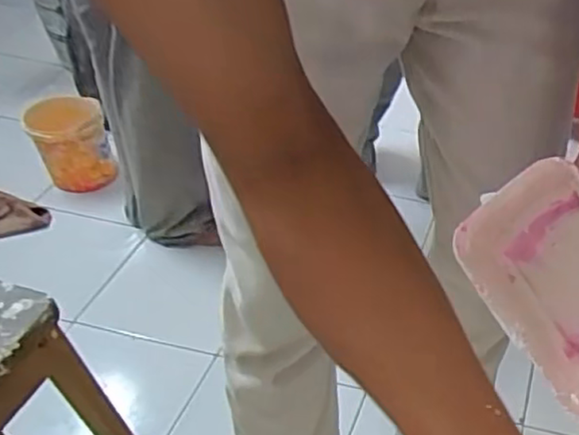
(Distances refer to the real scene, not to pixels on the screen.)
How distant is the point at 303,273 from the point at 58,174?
4.914 feet

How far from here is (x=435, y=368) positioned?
0.331 metres

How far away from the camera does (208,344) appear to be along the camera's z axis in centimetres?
163.5

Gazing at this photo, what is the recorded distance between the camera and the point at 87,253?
167.6 centimetres

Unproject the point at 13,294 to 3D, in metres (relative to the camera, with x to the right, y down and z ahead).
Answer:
(-0.255, 0.083, 0.695)

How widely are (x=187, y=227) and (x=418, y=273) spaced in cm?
120.8

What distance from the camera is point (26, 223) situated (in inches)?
65.99

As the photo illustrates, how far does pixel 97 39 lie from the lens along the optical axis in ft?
4.453

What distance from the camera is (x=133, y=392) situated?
1458 millimetres

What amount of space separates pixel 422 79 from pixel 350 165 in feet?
1.061

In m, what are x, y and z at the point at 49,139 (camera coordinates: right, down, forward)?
(-0.511, -0.151, 1.676)

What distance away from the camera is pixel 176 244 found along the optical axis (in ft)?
5.032

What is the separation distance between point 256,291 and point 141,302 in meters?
0.982

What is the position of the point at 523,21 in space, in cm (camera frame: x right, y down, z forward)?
(20.0, -16.4, 55.0)

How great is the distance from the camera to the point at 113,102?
137.9 cm

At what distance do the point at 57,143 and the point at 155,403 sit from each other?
0.629m

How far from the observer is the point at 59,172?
1724 millimetres
